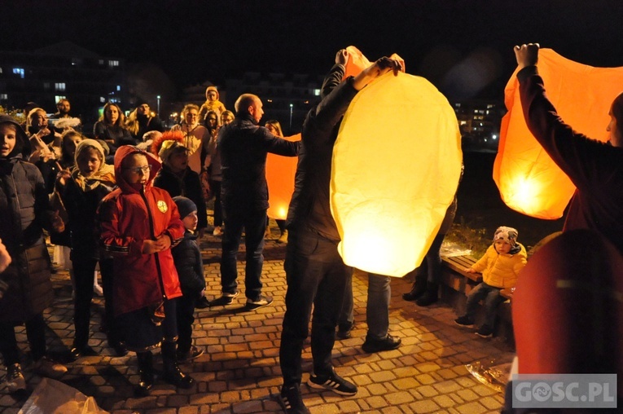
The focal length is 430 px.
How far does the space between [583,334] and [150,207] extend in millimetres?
2995

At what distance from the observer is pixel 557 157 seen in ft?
6.65

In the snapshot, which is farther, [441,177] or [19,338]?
[19,338]

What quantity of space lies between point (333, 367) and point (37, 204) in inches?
119

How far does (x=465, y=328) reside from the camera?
495 centimetres

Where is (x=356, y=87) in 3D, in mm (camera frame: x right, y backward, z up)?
(270, -2594, 720)

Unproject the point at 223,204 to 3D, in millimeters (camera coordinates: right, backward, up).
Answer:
(-1075, -5254, 35)

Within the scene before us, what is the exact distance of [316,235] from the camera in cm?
320

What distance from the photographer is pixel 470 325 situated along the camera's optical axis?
16.4 feet

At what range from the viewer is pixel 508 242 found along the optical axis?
15.0ft

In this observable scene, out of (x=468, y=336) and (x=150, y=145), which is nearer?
(x=468, y=336)

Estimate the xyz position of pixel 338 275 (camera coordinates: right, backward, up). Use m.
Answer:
(0.21, -3.39, -0.54)

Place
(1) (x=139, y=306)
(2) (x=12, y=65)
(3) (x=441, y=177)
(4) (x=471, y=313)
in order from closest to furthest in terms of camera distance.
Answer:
(3) (x=441, y=177) → (1) (x=139, y=306) → (4) (x=471, y=313) → (2) (x=12, y=65)

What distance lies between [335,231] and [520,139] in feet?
4.60

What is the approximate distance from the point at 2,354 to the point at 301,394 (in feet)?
8.34

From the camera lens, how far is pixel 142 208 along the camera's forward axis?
11.1 feet

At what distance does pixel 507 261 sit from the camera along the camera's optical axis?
15.1ft

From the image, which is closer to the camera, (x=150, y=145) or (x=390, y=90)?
(x=390, y=90)

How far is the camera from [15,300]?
350 cm

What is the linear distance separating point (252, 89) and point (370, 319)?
78051 mm

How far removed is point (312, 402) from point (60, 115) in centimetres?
810

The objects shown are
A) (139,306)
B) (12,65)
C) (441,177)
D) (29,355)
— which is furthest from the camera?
(12,65)

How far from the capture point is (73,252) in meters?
4.09
